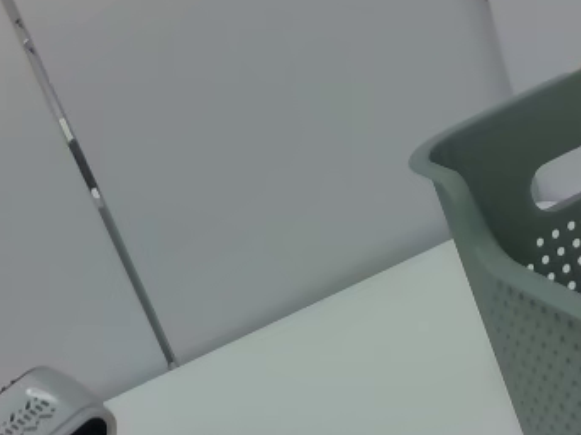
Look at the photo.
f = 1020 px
(1) What distance separates pixel <554, 151> from the camera?
a. 115.5 centimetres
b. 53.7 centimetres
Solution: b
(2) Estimate the camera's range to pixel <163, 173>.
a. 19.5 centimetres
b. 40.5 centimetres
c. 84.0 centimetres
d. 9.4 centimetres
Solution: c
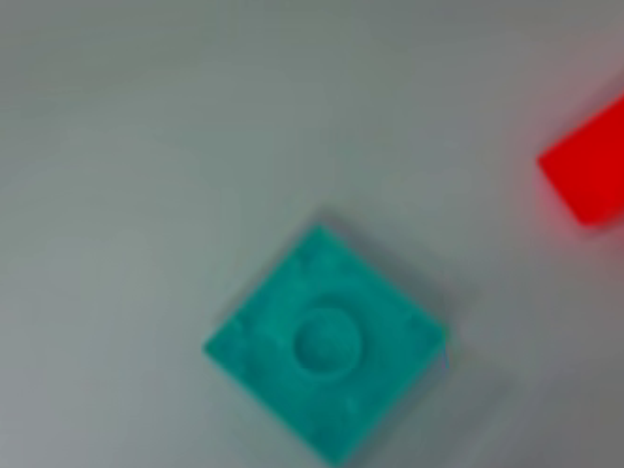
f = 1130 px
(3) What distance separates pixel <23, 367> from the camera?
a. 13.4 centimetres
b. 21.4 centimetres
Solution: b
(4) Estimate the camera's range to pixel <502, 66>.
a. 23.1 centimetres
b. 3.4 centimetres
c. 12.2 centimetres
d. 6.4 centimetres
Solution: a
